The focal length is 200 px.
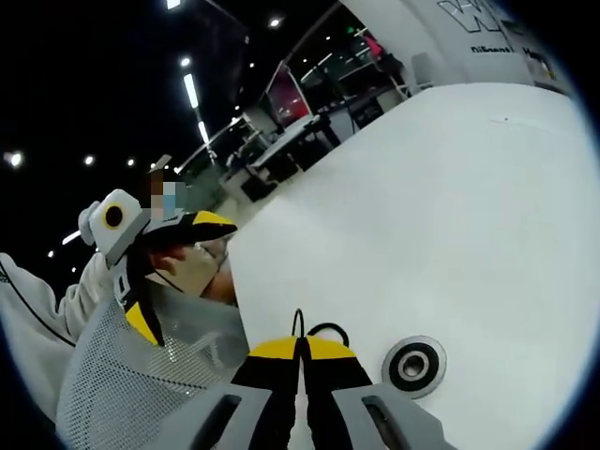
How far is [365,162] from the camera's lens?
1.235 feet

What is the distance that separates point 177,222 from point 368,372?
0.728 ft

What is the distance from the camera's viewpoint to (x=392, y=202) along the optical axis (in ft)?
0.774

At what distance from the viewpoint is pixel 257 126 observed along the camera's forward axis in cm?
359.5

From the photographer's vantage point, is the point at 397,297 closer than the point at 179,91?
Yes

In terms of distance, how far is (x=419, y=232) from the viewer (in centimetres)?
17.7

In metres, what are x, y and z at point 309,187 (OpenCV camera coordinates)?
(0.017, -0.115, 0.449)

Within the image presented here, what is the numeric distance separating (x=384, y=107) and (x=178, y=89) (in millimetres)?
2989

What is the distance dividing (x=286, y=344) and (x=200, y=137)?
4.591 metres

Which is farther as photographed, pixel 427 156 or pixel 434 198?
pixel 427 156

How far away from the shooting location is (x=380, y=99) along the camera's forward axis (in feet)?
5.431

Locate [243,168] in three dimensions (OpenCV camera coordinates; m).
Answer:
(-1.083, -1.270, 3.351)

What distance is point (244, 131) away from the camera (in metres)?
3.540

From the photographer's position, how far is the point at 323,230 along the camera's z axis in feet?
0.939

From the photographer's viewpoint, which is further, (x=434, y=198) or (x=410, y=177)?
(x=410, y=177)

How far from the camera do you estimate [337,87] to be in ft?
7.192

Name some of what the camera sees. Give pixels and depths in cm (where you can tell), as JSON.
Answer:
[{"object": "held ring", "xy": [298, 321]}, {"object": "wheel", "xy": [413, 364], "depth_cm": 8.8}]

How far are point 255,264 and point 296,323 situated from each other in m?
0.169
